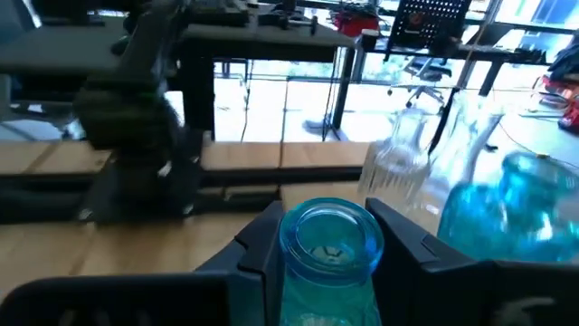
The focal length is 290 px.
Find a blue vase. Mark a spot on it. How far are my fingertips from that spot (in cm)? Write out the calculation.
Where the fingertips would meet: pixel (323, 213), depth ≈ 10.9 cm
Blue vase: pixel (330, 234), depth ≈ 8.6 cm
Forward = object depth - fingertip depth = 8.6 - 10.9 = -2.3 cm
Right of the fingertips ≈ 0.0 cm
Down from the fingertips ≈ 0.2 cm
Straight-line distance = √(forward² + right² + down²) = √((-2.3)² + 0.0² + 0.2²) = 2.3 cm
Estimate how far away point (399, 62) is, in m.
3.186
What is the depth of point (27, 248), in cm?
30.2
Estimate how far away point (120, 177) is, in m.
0.321
